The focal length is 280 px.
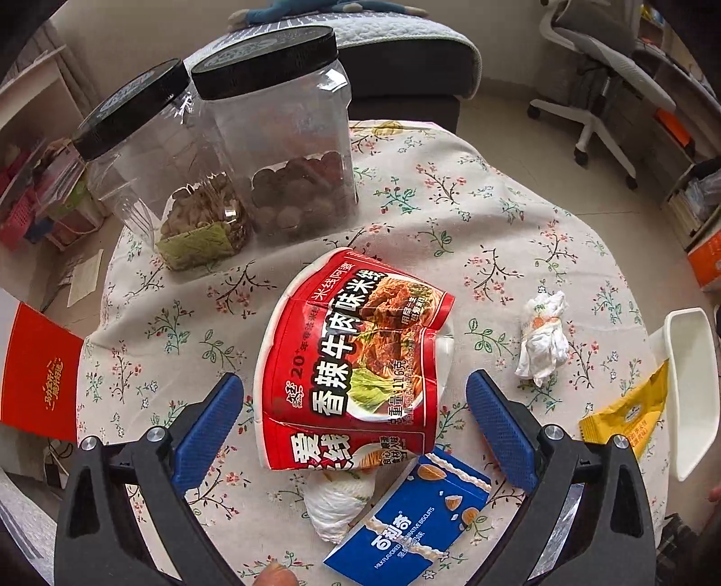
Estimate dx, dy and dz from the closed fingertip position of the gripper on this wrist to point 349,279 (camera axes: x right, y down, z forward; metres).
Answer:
(-0.003, -0.045, 0.018)

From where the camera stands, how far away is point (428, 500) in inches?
4.84

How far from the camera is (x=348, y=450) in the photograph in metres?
0.110

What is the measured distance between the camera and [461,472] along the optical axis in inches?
5.27

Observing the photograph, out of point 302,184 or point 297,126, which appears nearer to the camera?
point 297,126

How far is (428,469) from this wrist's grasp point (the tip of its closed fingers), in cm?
7.5

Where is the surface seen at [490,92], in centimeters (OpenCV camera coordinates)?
(59.9, -90.9, 86.3)

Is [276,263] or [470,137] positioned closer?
[276,263]

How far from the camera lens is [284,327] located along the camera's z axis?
0.130 m

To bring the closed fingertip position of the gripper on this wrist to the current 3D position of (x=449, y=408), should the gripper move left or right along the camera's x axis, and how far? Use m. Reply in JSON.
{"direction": "right", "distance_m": 0.061}

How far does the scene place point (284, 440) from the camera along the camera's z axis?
0.364ft

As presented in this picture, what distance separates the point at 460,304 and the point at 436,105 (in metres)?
0.417

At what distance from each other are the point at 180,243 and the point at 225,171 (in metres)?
0.078

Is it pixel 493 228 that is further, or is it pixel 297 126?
pixel 493 228

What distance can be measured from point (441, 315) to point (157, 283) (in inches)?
9.75

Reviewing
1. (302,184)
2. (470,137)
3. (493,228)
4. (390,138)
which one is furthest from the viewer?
(470,137)

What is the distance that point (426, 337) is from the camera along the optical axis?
0.389ft

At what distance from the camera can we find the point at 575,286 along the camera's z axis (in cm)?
19.2

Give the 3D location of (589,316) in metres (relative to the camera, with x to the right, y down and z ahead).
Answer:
(0.205, 0.016, 0.179)

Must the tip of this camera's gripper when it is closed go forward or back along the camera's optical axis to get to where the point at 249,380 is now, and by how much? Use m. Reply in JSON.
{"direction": "forward", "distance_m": 0.046}

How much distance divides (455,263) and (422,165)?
4.45 inches

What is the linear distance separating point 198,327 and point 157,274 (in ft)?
0.286

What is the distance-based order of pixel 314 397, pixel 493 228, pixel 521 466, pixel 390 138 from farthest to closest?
pixel 390 138
pixel 493 228
pixel 314 397
pixel 521 466

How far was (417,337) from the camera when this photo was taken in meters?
0.119

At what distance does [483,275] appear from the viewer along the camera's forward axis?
0.202 metres

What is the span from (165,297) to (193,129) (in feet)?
0.449

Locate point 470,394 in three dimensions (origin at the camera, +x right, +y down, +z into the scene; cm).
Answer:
(4.9, 4.0, 10.5)
